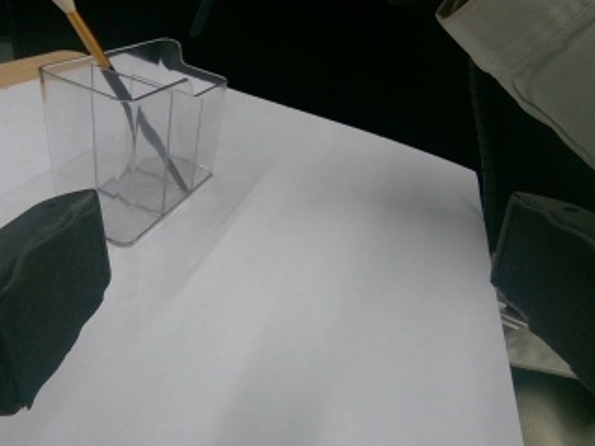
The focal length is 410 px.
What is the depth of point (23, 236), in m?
0.061
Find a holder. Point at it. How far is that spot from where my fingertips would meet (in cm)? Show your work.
Where the fingertips would meet: at (289, 205), depth: about 10.8 cm
Holder: at (129, 131), depth: about 22.1 cm
Ahead = object depth - fingertip depth = 22.1 - 10.8 = 11.3 cm
Right of the fingertips: about -8.3 cm
Down from the fingertips: about -4.6 cm
Straight-line distance = sqrt(ahead^2 + right^2 + down^2) = sqrt(11.3^2 + (-8.3)^2 + (-4.6)^2) = 14.8 cm
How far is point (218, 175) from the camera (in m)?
0.368
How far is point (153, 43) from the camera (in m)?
0.308
